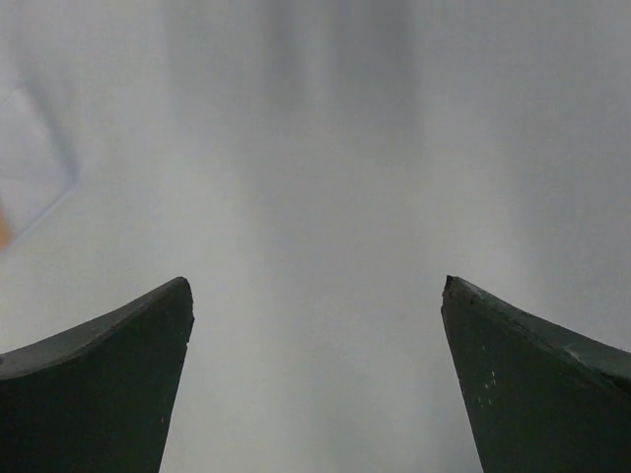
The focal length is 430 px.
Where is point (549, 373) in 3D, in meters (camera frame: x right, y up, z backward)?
(0.045, -0.027, -0.081)

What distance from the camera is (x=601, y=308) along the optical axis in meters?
0.21

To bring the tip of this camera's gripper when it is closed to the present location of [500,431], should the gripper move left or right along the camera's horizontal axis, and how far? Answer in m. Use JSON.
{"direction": "right", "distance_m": 0.045}

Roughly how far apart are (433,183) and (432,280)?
53 millimetres

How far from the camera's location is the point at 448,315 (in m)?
0.14

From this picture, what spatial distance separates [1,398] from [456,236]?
8.18 inches

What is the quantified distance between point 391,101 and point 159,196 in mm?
158

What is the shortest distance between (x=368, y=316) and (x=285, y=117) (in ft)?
0.42

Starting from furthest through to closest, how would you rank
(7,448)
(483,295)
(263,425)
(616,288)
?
1. (263,425)
2. (616,288)
3. (483,295)
4. (7,448)

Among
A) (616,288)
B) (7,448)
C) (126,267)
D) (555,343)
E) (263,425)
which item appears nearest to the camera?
(7,448)

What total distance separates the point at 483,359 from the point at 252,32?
0.772 feet

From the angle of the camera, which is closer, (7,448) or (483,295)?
(7,448)

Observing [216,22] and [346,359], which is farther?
[216,22]

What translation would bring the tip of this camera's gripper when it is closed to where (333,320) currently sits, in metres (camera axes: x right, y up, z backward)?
(0.010, -0.031, -0.094)

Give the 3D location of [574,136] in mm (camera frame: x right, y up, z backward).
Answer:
(132, 51, -214)

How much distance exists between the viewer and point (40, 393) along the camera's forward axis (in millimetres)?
68

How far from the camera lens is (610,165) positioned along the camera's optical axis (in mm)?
209

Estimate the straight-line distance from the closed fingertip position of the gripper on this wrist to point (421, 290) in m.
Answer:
0.10

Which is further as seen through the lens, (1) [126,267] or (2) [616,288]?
(1) [126,267]

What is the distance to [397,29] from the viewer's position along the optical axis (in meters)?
0.24

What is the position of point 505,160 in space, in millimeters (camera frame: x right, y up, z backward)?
(100, 40, -222)

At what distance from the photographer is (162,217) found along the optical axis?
276 millimetres

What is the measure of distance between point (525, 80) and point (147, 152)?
0.23 metres

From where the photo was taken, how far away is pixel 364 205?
0.24m

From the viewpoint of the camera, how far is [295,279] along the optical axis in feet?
0.82

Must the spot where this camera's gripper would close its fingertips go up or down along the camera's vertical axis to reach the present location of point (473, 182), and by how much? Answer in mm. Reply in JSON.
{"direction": "up", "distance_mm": 47}

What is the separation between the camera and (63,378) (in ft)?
0.24
